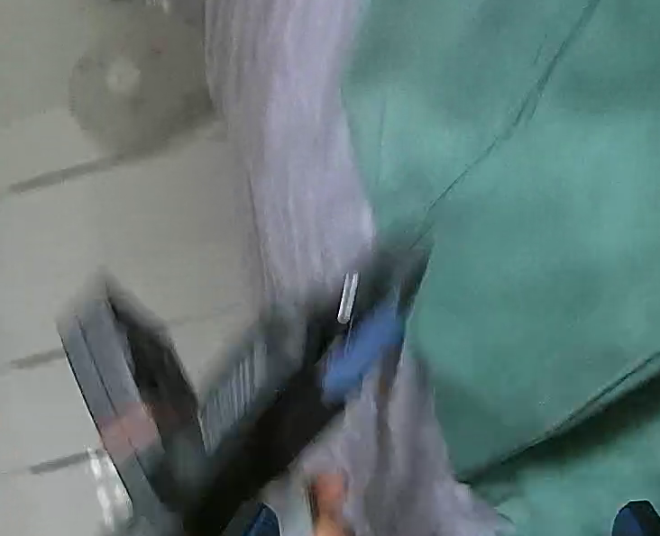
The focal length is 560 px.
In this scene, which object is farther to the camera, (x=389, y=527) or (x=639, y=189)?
(x=389, y=527)

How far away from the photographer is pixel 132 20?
1.62 metres

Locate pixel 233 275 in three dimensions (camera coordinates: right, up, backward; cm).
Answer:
(-31.5, -1.7, -179.0)

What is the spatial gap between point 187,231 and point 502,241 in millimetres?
1739

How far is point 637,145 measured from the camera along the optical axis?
10.2 cm

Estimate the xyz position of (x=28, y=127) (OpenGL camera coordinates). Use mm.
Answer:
(-1127, 551, -1793)

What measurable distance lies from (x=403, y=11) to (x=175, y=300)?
162.5 centimetres

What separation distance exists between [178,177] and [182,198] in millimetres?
82

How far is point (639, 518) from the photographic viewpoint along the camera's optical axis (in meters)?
0.08

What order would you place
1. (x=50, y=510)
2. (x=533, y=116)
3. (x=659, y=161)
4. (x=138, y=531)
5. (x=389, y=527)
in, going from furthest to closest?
(x=50, y=510) > (x=389, y=527) > (x=138, y=531) > (x=533, y=116) > (x=659, y=161)

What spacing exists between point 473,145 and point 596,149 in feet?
0.18

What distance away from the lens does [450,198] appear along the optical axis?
188mm

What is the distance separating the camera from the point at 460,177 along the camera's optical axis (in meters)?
0.18

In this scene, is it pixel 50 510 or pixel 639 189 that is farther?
pixel 50 510

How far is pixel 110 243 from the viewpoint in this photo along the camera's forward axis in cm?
176.3

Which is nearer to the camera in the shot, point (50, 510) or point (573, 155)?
point (573, 155)

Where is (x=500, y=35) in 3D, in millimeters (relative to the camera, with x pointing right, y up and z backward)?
(44, 67, -142)

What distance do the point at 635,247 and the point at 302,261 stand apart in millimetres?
383

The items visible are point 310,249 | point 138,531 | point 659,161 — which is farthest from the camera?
point 310,249

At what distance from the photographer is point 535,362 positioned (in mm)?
150

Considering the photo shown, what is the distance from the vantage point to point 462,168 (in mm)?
176

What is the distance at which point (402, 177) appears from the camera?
22.8cm

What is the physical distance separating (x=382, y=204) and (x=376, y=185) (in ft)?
0.04
